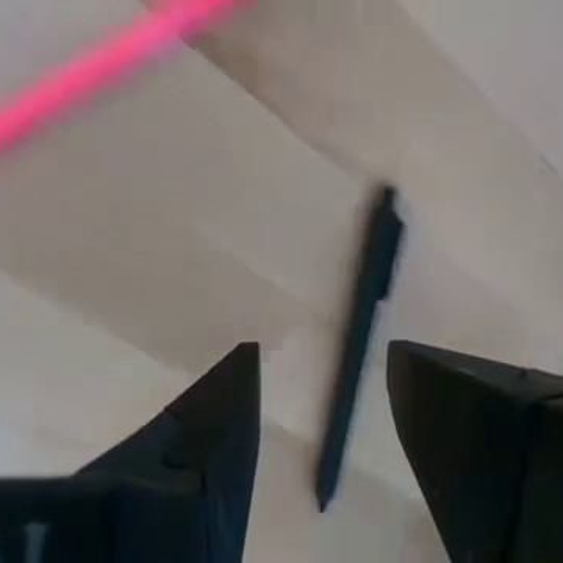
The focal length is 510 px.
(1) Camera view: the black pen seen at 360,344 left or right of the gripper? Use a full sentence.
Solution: For alignment with the black pen seen at 360,344, the direction of travel is right.
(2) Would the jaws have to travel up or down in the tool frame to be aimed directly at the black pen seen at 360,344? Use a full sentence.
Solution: For pointing at the black pen seen at 360,344, the required vertical shift in the end effector's frame is down.
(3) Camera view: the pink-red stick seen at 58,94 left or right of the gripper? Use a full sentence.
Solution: For alignment with the pink-red stick seen at 58,94, the direction of travel is left.
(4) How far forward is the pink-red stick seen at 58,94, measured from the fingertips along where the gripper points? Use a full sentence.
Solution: The approach depth from the fingertips to the pink-red stick seen at 58,94 is about 7 cm.
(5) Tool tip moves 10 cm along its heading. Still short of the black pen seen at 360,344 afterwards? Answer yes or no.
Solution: no
